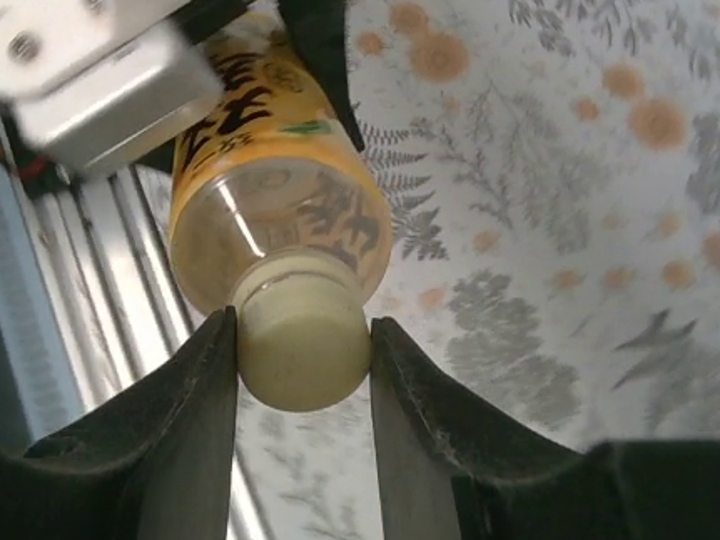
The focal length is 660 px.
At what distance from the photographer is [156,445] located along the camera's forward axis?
0.073 m

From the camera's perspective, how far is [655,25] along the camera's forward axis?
20.73 inches

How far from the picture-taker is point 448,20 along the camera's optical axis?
52.8 cm

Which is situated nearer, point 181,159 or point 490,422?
point 490,422

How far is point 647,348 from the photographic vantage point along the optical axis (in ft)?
1.545

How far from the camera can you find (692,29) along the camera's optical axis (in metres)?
0.526

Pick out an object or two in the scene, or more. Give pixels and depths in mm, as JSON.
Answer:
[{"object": "pale round plastic cap", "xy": [299, 345], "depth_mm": 139}]

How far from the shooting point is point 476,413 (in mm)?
91

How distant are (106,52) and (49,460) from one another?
96 millimetres

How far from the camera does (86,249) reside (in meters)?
0.485

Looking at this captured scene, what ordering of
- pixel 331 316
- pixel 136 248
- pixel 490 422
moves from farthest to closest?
pixel 136 248 → pixel 331 316 → pixel 490 422

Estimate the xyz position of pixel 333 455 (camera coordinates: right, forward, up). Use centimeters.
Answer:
(-1.9, 45.4, -12.6)

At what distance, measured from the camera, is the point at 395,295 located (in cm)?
47.8

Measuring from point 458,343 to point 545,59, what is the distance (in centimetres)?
23.6

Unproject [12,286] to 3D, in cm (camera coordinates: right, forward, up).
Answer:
(-26.3, 47.9, -1.3)

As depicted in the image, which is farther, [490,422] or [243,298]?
[243,298]

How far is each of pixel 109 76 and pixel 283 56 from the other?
0.111 metres

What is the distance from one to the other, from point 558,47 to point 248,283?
0.452 m
